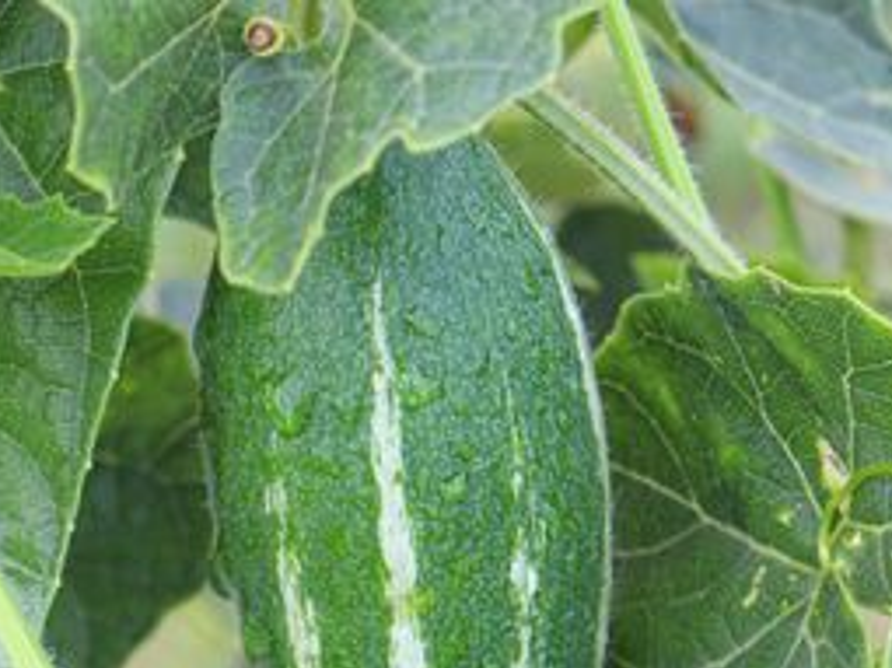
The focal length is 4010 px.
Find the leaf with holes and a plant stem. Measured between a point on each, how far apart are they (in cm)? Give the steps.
Leaf with holes: pixel (746, 554), depth: about 47.7 cm
Plant stem: pixel (631, 176), depth: about 47.3 cm
Difference across the image: about 4.7 cm
Depth difference = 47.7 - 47.3 = 0.4 cm
Straight-line distance = sqrt(difference across the image^2 + depth difference^2) = sqrt(4.7^2 + 0.4^2) = 4.7 cm
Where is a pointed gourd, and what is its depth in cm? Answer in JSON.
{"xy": [418, 533], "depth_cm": 44.6}
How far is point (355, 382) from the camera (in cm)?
44.5
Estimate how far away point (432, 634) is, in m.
0.45
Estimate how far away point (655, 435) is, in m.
0.48
